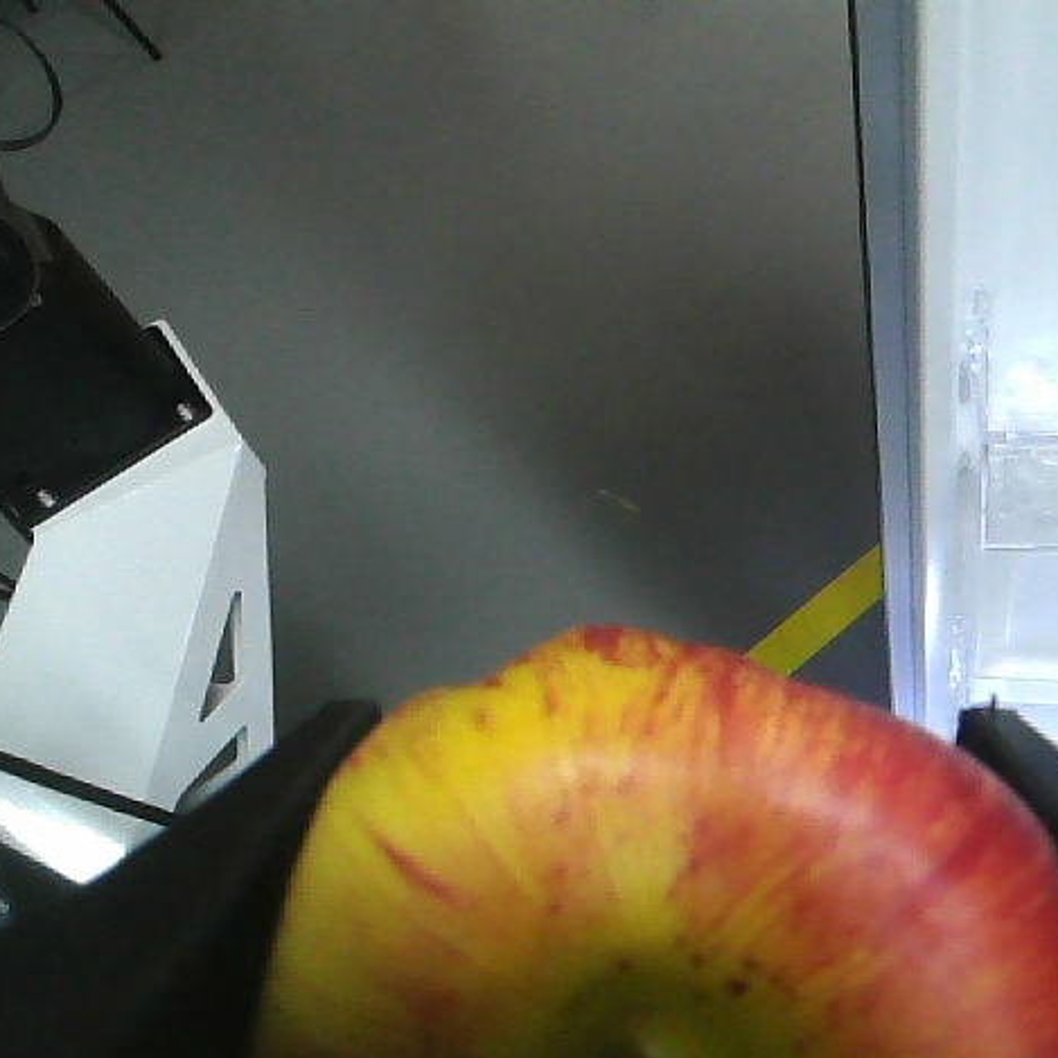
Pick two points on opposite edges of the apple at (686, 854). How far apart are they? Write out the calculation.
True size ≈ 5.7 cm
Opposite edges: (303, 854), (1054, 854)
Size in the image = 1054 - 303 = 751 px
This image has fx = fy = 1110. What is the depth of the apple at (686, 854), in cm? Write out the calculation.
Distance from the camera = focal length × true size / size in the image = 1110 × 5.7 / 751 = 8.4 cm
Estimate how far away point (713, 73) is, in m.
1.888
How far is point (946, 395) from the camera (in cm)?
47.5
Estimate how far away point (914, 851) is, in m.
0.082
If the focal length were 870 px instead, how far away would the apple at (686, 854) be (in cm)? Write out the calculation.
Distance from the camera = focal length × true size / size in the image = 870 × 5.7 / 751 = 6.6 cm
